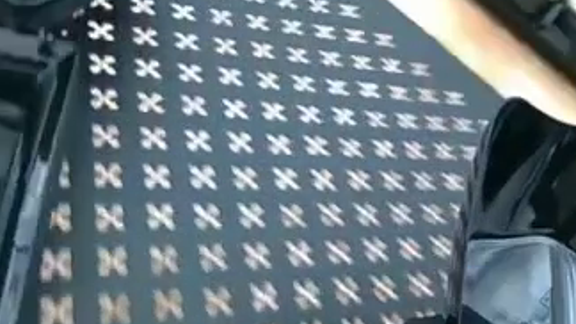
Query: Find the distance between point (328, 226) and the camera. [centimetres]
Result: approx. 16.6 cm
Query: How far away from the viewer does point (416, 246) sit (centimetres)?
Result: approx. 17.2 cm
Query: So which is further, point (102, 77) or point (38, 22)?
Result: point (102, 77)
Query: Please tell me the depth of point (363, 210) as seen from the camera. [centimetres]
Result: approx. 17.2 cm
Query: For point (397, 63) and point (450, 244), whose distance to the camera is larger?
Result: point (397, 63)
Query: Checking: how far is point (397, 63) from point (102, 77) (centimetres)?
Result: approx. 10.0 cm
